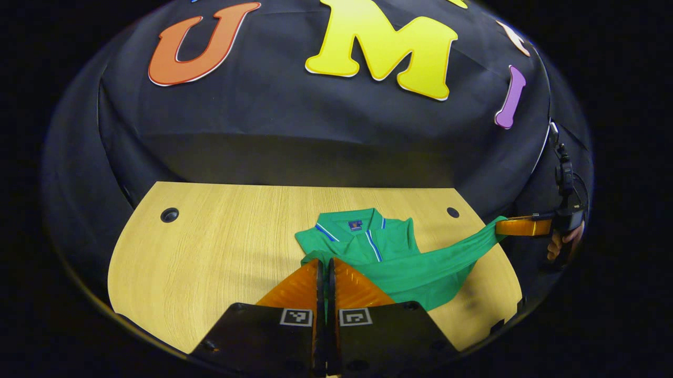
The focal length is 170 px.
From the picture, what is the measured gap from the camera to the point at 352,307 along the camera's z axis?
0.073m

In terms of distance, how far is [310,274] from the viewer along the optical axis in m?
0.113

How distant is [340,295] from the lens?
3.43 inches

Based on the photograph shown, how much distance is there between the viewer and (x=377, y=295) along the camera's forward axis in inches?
3.31

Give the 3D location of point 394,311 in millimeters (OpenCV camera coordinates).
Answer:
(30, 68, 59)

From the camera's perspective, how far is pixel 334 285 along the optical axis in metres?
0.100

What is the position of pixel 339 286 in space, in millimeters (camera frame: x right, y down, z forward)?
(4, 75, 99)

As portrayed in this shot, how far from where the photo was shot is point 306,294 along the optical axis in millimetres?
85

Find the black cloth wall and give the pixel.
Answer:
(294, 131)

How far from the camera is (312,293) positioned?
8.6 cm

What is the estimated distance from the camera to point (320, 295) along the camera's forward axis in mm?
85

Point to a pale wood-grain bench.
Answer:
(221, 247)
